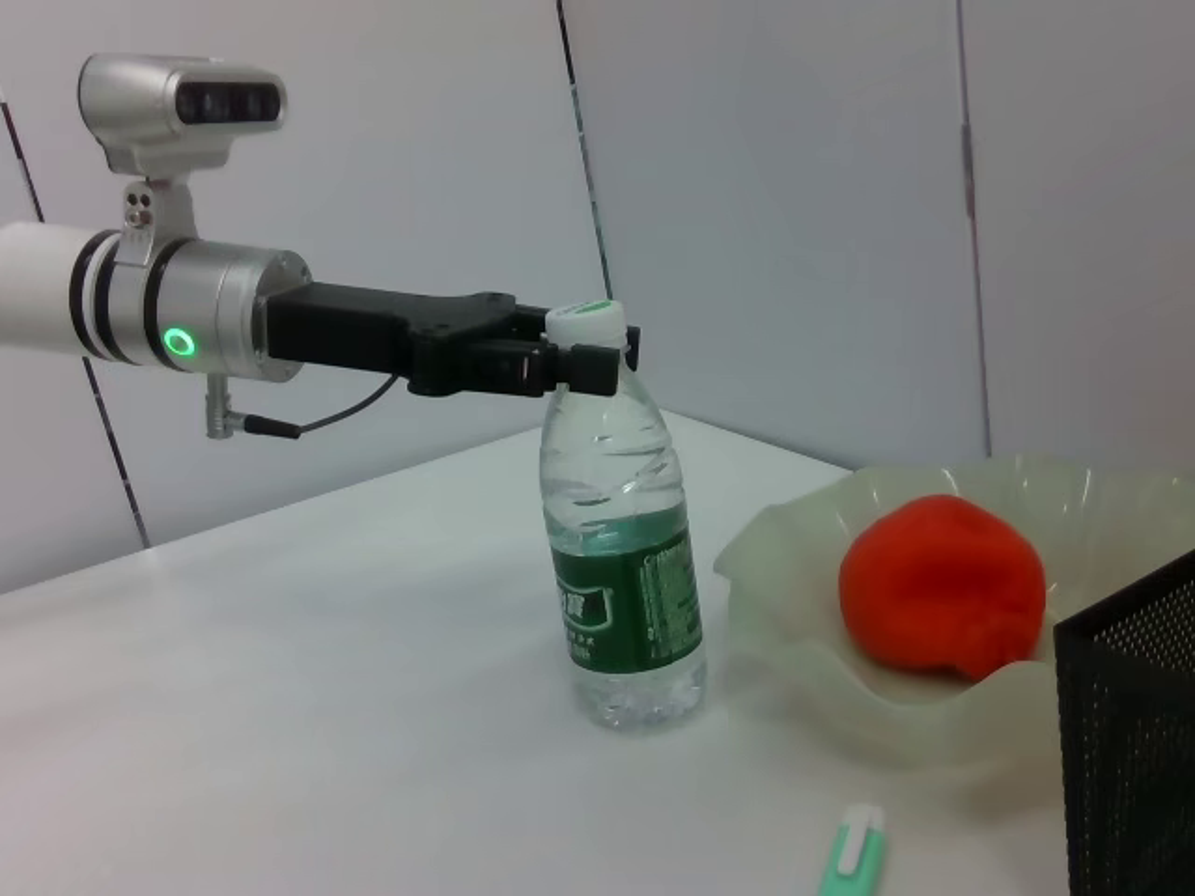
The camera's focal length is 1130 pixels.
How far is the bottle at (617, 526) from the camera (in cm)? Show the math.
Real size ≈ 14.4 cm
Opposite edges: (597, 397), (648, 727)
Apparent size = √((648 - 597)² + (727 - 397)²) = 334 px
Distance = focal length · real size / apparent size = 1130 · 14.4 / 334 = 48.7 cm
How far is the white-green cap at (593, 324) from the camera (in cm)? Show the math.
Real size ≈ 3.2 cm
Opposite edges: (546, 324), (626, 324)
Apparent size = 626 - 546 = 80 px
Distance = focal length · real size / apparent size = 1130 · 3.2 / 80 = 45.2 cm
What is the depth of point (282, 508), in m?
0.855
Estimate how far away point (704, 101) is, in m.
0.756
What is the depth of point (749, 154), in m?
0.731
